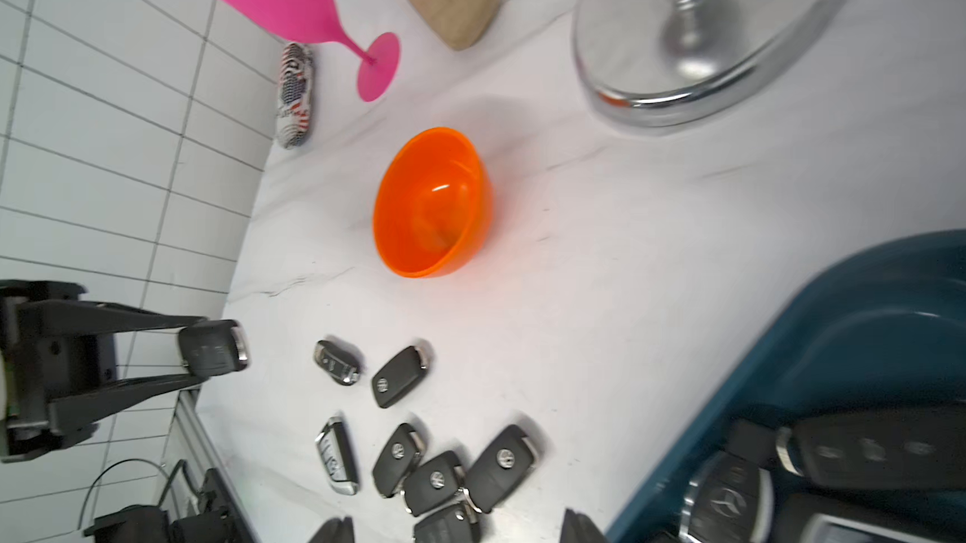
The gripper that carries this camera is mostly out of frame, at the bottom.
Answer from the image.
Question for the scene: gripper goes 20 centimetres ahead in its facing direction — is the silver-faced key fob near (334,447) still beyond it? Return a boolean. True
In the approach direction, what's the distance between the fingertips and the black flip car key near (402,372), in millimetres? Still 230 millimetres.
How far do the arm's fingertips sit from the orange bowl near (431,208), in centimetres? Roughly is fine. Distance is 29 centimetres.
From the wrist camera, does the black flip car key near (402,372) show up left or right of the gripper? Left, that's it.
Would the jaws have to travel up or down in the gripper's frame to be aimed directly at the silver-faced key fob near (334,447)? It's down.
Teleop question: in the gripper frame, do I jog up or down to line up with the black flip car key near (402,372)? You'd move down.
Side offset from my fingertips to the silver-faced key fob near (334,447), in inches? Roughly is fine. 5 inches to the left, approximately.
